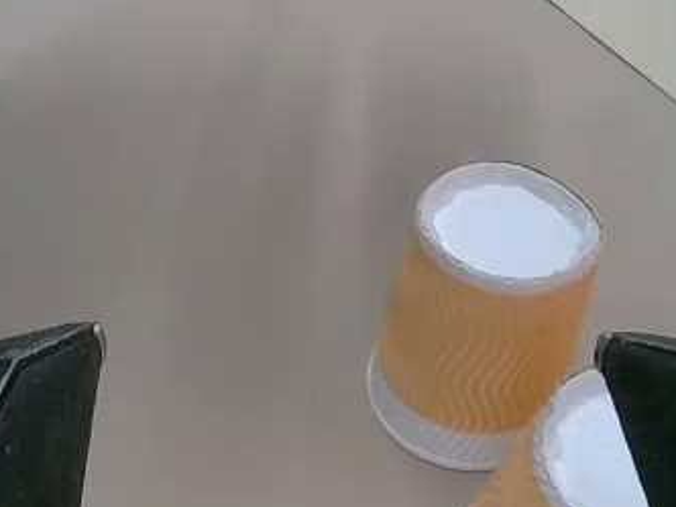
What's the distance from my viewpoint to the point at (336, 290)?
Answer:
32.4 centimeters
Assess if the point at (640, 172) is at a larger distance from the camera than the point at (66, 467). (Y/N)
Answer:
Y
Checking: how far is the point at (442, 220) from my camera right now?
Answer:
24.2 centimeters
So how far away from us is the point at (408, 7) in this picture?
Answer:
49.0 centimeters
